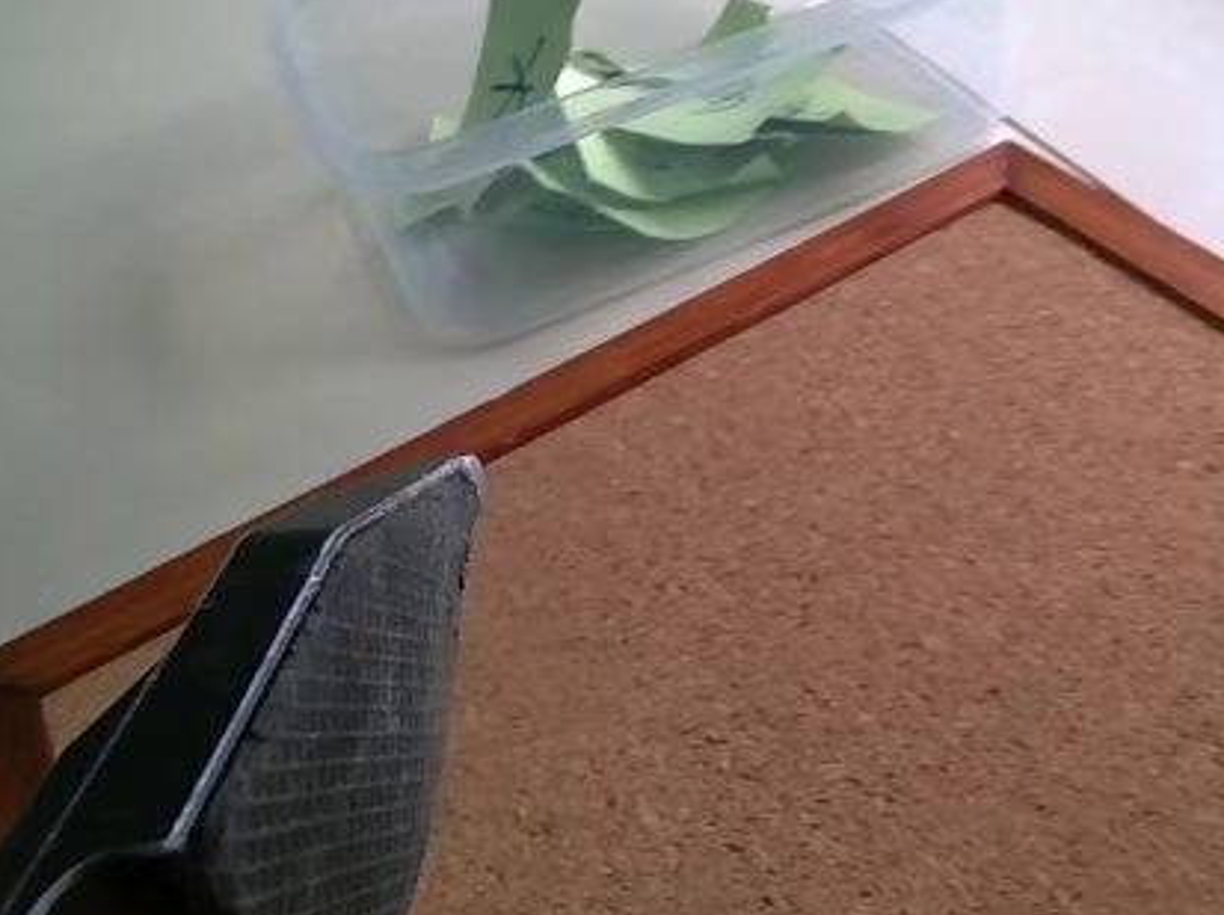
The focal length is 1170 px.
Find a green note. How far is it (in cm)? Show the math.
Position in the image: (531, 10)
Opposite edges: (484, 47), (565, 65)
Span in the image = √((565 − 484)² + (65 − 47)²) = 83 px
Real span ≈ 2.4 cm
Depth = focal length × real span / span in the image = 1170 × 2.4 / 83 = 33.8 cm
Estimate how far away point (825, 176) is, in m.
0.338
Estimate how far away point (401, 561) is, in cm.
8.2
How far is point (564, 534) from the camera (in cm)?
25.7
